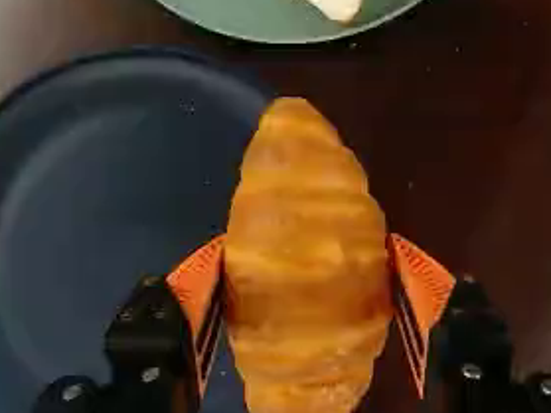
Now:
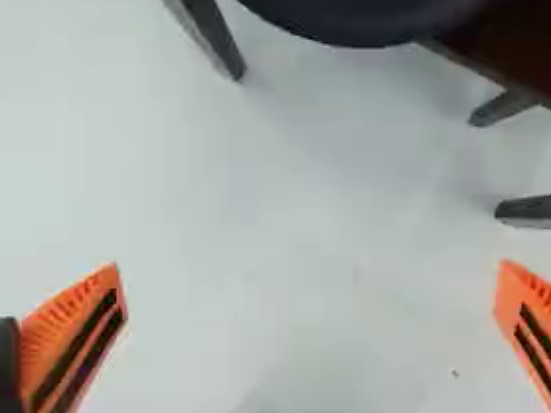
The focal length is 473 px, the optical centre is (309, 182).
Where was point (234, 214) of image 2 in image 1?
hidden
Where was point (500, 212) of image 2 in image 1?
hidden
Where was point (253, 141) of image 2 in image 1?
hidden
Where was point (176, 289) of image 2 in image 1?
out of view
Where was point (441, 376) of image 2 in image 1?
out of view
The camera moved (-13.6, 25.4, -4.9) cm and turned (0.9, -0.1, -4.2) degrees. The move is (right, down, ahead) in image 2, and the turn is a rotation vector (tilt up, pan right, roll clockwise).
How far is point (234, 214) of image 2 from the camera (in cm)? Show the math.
Same point in image 1: hidden, so can't triangulate
Depth ≈ 103.8 cm
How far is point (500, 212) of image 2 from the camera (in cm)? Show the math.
Same point in image 1: hidden, so can't triangulate
Depth ≈ 99.8 cm
